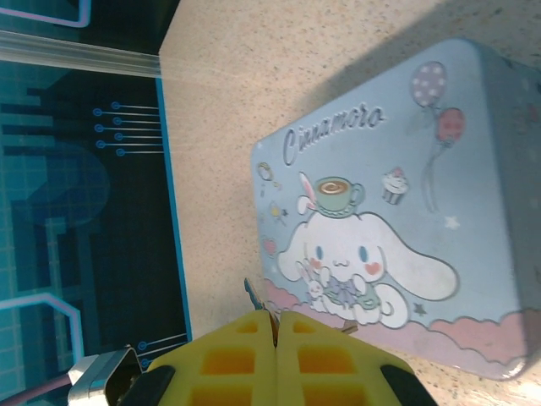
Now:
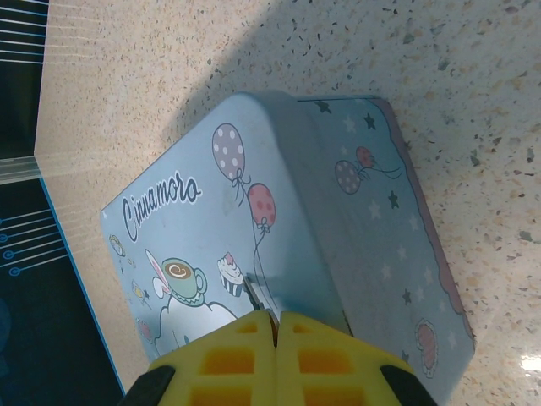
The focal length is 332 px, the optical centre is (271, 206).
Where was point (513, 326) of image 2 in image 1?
out of view
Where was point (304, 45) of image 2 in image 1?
out of view
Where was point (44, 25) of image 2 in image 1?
out of view
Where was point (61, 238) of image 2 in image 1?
[161, 136]
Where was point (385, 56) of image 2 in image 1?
out of view
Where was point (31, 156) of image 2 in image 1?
[156, 55]
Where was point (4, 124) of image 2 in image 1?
[145, 16]
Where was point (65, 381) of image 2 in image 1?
[138, 257]
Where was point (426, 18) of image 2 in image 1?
out of view
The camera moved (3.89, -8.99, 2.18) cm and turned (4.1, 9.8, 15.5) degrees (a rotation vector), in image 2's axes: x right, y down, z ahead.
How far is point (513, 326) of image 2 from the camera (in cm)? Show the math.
Match in image 1: out of view, so can't triangulate
Estimated depth ≈ 12.5 cm
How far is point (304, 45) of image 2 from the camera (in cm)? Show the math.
Match in image 1: out of view, so can't triangulate
Estimated depth ≈ 16.0 cm
